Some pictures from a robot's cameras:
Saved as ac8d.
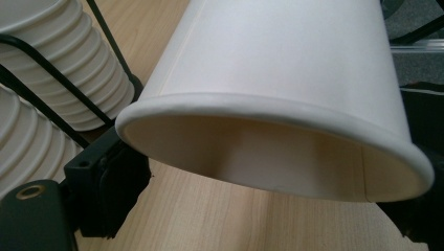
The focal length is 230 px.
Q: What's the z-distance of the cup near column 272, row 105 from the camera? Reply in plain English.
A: Along the camera's viewing axis, the cup near column 272, row 105 is 45 mm out.
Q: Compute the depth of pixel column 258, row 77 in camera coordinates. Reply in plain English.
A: From the lens, pixel column 258, row 77 is about 52 mm away.
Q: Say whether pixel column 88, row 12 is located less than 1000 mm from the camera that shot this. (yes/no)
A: yes
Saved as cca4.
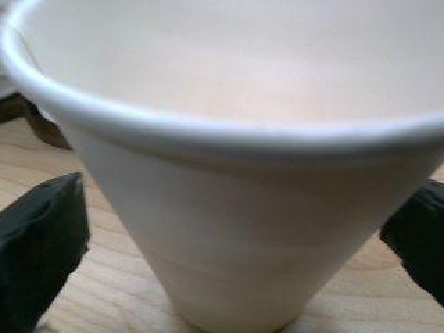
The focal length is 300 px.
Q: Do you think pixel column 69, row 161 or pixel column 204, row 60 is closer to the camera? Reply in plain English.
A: Of pixel column 69, row 161 and pixel column 204, row 60, the one in front from the camera's view is pixel column 204, row 60.
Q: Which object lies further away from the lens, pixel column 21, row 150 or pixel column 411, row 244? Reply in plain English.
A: Given pixel column 21, row 150 and pixel column 411, row 244, the farther one from the lens is pixel column 21, row 150.
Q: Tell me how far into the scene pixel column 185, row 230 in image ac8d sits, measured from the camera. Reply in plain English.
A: The depth at pixel column 185, row 230 in image ac8d is 181 mm.
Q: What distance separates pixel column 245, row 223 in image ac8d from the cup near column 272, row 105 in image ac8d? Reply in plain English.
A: Pixel column 245, row 223 in image ac8d and the cup near column 272, row 105 in image ac8d are 154 mm apart.
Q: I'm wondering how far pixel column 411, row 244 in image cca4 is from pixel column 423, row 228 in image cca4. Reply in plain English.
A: From pixel column 423, row 228 in image cca4 to pixel column 411, row 244 in image cca4 it is 6 mm.
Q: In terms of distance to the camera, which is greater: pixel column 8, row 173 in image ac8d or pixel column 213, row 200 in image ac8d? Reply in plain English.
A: Depth comparison of pixel column 8, row 173 in image ac8d and pixel column 213, row 200 in image ac8d: the farther is pixel column 213, row 200 in image ac8d.
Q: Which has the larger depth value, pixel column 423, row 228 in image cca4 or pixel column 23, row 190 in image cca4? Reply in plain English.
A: Of pixel column 423, row 228 in image cca4 and pixel column 23, row 190 in image cca4, the one sitting further away is pixel column 23, row 190 in image cca4.
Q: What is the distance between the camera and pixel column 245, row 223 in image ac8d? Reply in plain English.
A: The image puts pixel column 245, row 223 in image ac8d at a depth of 177 mm.
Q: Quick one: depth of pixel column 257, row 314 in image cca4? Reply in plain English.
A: The z-distance from the camera to pixel column 257, row 314 in image cca4 is 77 mm.
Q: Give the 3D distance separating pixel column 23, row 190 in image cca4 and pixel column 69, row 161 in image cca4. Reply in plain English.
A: Taking depth into account, pixel column 23, row 190 in image cca4 and pixel column 69, row 161 in image cca4 are 30 mm apart.
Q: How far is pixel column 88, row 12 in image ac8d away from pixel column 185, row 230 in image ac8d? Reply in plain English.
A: Taking depth into account, pixel column 88, row 12 in image ac8d and pixel column 185, row 230 in image ac8d are 486 mm apart.
